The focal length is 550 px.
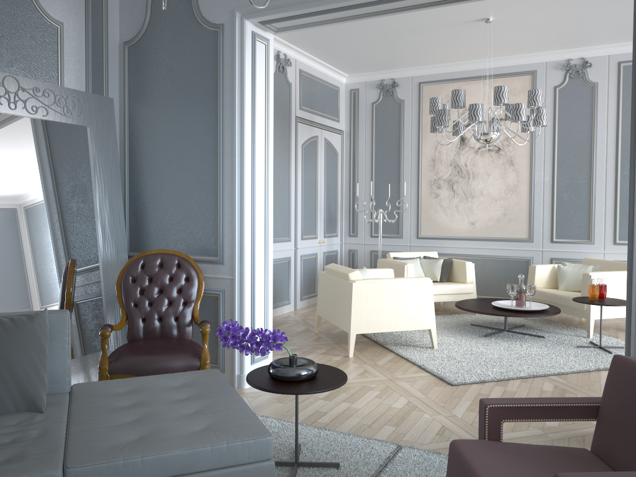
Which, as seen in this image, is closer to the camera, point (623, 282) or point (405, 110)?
point (623, 282)

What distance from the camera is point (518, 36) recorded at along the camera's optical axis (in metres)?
5.26

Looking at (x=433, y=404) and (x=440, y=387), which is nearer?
(x=433, y=404)

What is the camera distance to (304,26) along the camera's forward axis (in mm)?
3313

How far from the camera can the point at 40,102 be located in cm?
310

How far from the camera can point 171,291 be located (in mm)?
3216

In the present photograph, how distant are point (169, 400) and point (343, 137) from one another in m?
5.23

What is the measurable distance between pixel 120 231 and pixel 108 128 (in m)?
0.67

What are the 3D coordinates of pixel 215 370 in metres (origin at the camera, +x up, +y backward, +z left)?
(-0.62, -2.41, 0.45)

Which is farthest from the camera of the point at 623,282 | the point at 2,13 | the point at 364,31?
the point at 364,31

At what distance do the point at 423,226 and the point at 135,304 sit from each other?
4054 mm

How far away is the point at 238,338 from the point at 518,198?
459 centimetres

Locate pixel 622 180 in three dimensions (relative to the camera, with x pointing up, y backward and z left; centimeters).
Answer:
(49, -554, -307)

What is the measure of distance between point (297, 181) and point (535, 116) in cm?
245

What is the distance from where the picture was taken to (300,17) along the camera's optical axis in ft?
10.4

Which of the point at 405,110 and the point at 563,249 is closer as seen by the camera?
the point at 563,249

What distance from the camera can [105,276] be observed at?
134 inches

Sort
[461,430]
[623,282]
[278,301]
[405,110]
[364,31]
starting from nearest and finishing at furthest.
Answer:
[461,430], [623,282], [364,31], [278,301], [405,110]

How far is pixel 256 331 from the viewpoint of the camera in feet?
7.50

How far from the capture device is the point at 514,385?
134 inches

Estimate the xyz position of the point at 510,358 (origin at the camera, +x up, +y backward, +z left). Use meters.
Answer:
(-0.94, -3.97, -1.39)

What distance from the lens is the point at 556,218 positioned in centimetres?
583

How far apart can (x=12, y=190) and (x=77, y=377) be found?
1107mm
